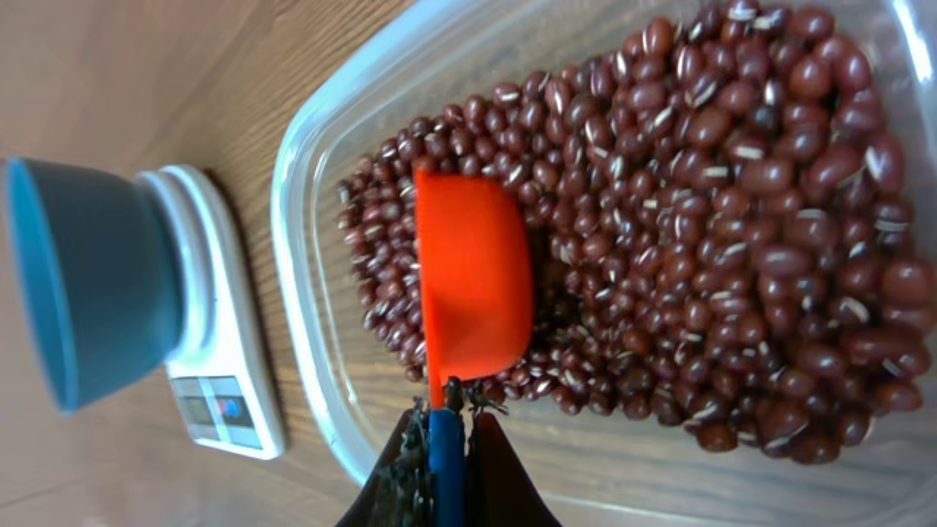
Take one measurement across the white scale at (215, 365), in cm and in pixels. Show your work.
Real span ≈ 21.6 cm
Edges: (170, 165), (237, 452)
Span in pixels = √((237 - 170)² + (452 - 165)²) = 295 px
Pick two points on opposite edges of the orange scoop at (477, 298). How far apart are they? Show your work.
Real span ≈ 5.3 cm
Edges: (469, 178), (483, 375)
Span in pixels = √((483 - 469)² + (375 - 178)²) = 197 px
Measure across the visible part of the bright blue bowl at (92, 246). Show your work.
Real span ≈ 14.0 cm
Edges: (71, 166), (126, 385)
Span in pixels = √((126 - 71)² + (385 - 166)²) = 226 px
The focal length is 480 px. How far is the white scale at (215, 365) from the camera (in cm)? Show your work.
Distance from the camera = focal length · real span / span in pixels = 480 · 21.6 / 295 = 35.1 cm
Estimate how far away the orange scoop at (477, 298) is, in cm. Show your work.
Distance from the camera = focal length · real span / span in pixels = 480 · 5.3 / 197 = 12.9 cm
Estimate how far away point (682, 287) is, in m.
0.10
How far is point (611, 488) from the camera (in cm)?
16.7
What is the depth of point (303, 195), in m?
0.14
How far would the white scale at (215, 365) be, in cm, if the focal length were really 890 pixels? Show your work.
Distance from the camera = focal length · real span / span in pixels = 890 · 21.6 / 295 = 65.2 cm
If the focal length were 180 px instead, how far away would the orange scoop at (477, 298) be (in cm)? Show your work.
Distance from the camera = focal length · real span / span in pixels = 180 · 5.3 / 197 = 4.8 cm
